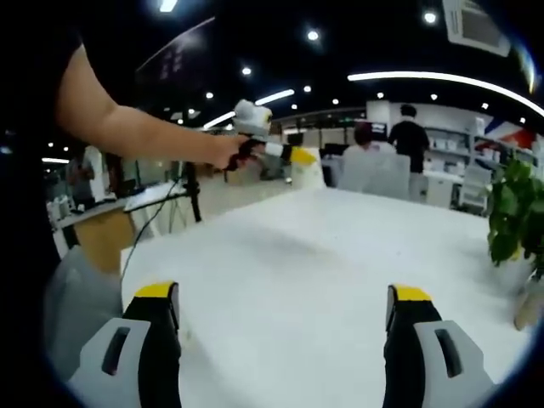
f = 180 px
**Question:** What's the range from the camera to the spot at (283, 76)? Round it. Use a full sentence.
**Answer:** From where the picture was taken, the spot at (283, 76) is about 337 cm away.

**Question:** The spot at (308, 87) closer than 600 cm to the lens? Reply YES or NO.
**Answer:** YES

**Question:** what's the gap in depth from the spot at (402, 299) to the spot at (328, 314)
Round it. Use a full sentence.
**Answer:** The difference in camera distance, the spot at (328, 314) minus the spot at (402, 299), is 19 cm.

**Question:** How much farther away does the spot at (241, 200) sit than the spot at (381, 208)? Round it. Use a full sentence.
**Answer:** The depth gap between the spot at (381, 208) and the farther spot at (241, 200) is 326 cm.

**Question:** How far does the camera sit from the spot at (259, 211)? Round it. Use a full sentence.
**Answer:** The image puts the spot at (259, 211) at a depth of 81 cm.

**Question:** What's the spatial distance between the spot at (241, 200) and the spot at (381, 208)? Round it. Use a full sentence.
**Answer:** The distance of the spot at (241, 200) from the spot at (381, 208) is about 353 cm.

